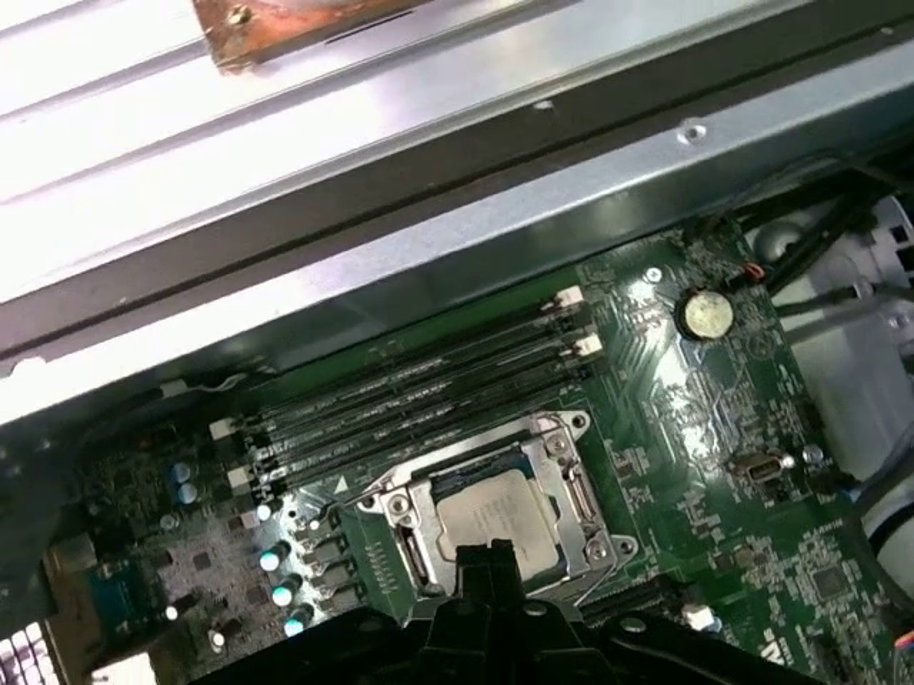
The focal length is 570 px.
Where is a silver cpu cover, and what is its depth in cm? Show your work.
Position in the image: (511, 484)
Edges: (403, 556), (590, 485)
Size in pixels = √((590 − 403)² + (556 − 485)²) = 200 px
Actual size ≈ 8.2 cm
Distance = focal length × actual size ÷ size in pixels = 570 × 8.2 ÷ 200 = 23.4 cm
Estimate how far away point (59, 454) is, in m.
0.194
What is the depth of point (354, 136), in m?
0.268
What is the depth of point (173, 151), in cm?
26.6
